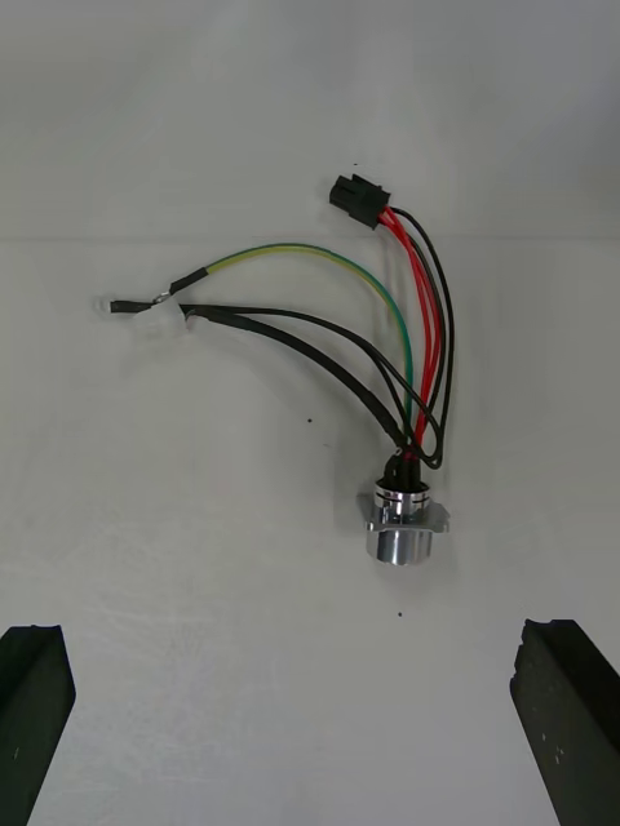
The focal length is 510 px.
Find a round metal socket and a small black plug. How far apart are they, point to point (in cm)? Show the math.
Round metal socket: at (404, 528), depth ~ 19.4 cm
Small black plug: at (359, 198), depth ~ 22.3 cm
Difference across the image ~ 14.0 cm
Depth difference = 22.3 - 19.4 = 2.9 cm
Total distance = sqrt(difference across the image**2 + depth difference**2) = sqrt(14.0**2 + 2.9**2) = 14.3 cm
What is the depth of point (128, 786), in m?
0.206
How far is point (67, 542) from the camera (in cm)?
21.6
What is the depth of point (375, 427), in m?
0.221
